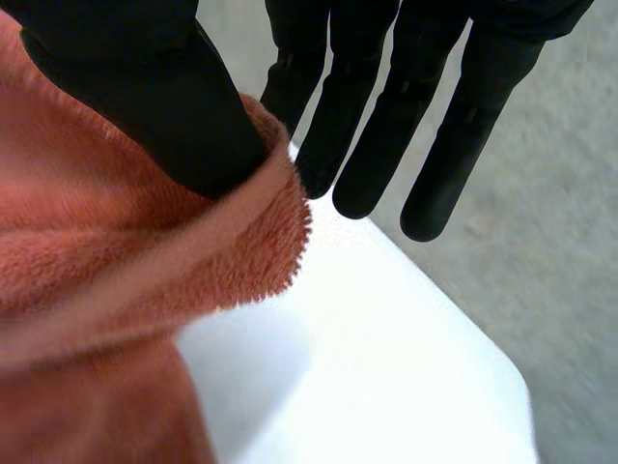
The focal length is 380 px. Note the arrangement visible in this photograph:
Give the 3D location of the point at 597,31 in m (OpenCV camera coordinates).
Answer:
(0.381, -0.258, 0.493)

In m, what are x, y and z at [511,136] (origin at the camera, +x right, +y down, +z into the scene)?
(0.307, -0.137, 0.564)

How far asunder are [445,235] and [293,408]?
442 millimetres

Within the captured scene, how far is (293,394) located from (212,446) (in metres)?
0.082

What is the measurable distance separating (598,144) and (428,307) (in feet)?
1.073

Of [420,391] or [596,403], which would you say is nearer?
[420,391]

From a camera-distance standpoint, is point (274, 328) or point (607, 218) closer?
point (274, 328)

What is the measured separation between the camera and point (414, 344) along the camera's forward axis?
477mm

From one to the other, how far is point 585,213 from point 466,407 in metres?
0.331

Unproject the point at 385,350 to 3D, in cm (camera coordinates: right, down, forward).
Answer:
(9.0, 13.7, 42.9)

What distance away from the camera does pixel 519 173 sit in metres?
0.571

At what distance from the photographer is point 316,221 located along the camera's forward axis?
1.798ft

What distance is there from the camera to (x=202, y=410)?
0.255 m

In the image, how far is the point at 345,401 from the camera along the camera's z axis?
0.337 m

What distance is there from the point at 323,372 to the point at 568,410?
0.525m

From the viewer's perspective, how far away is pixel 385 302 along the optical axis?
51.0cm

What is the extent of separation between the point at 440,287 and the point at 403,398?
1.039ft

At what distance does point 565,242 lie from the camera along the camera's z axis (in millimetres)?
566

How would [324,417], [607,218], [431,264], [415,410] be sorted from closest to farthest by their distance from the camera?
[324,417]
[415,410]
[607,218]
[431,264]

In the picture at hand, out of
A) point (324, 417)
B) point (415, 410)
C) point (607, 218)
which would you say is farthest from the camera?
point (607, 218)

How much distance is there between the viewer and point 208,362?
283 millimetres

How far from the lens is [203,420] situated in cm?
25.1

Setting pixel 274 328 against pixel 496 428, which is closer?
pixel 274 328
